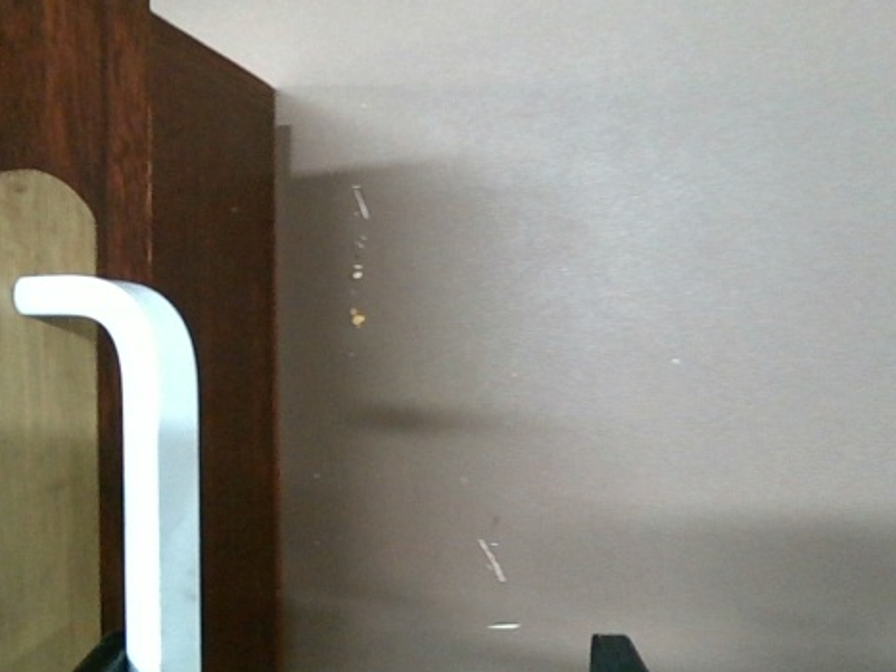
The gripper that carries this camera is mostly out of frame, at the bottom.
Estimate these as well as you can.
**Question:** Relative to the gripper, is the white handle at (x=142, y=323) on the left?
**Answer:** yes

